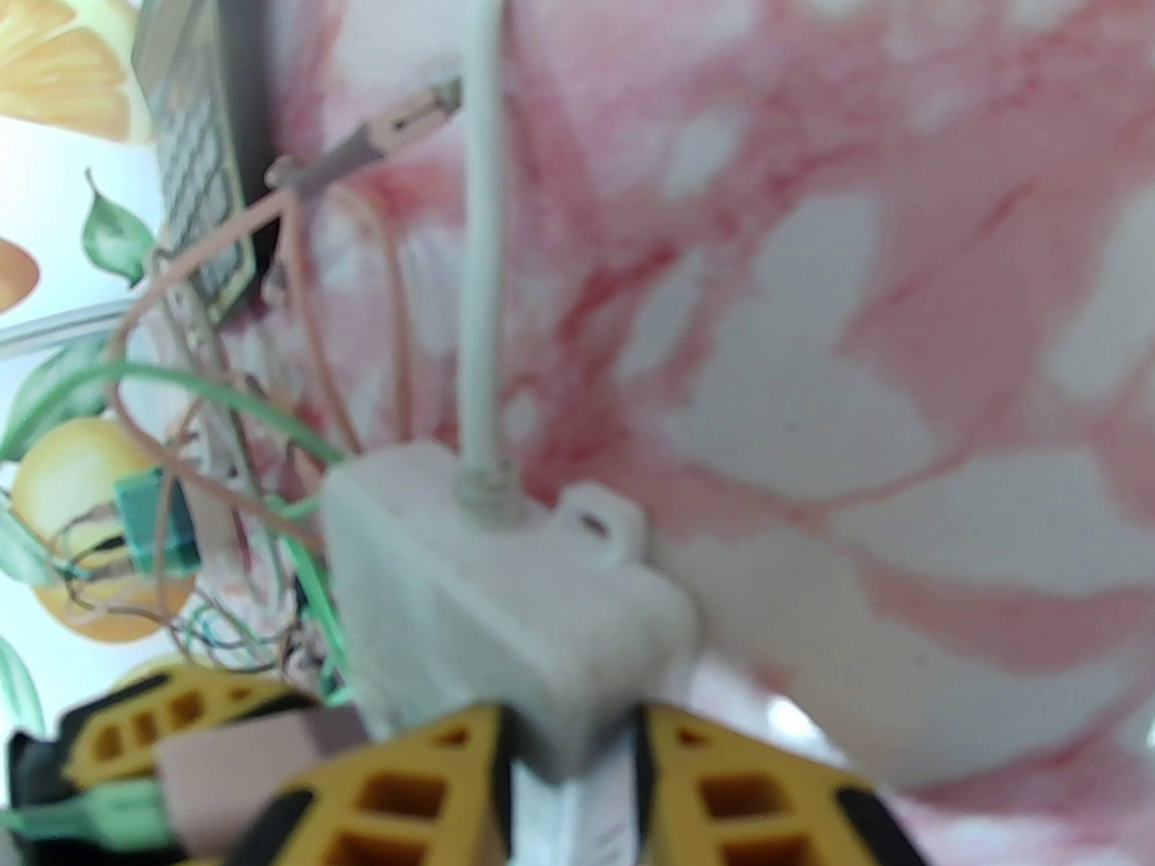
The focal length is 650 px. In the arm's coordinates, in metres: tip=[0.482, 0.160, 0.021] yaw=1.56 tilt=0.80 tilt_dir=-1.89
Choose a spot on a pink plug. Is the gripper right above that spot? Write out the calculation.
Pink plug: pixel (241, 775)
Spot straight below the gripper: (592, 740)
Offset right in the picture ≈ -0.041 m
Offset up in the picture ≈ -0.012 m
Picture right, in the arm's axes = (cos(yaw), sin(yaw)) = (cos(1.56), sin(1.56)) = (0.011, 1.000)
Picture up, in the arm's axes = (-sin(yaw), cos(yaw)) = (-1.000, 0.011)
Move = offset right × picture right + offset up × picture up = -0.041 × (0.011, 1.000) + (-0.012) × (-1.000, 0.011) = (0.012, -0.041) m
Target = tip + move = (0.482, 0.160) + (0.012, -0.041) = (0.494, 0.119) m
Length of the move = √(0.012² + (-0.041)²) = 0.043 m
Lined up (within 0.02 m)? 0.043 ≥ 0.02, so no
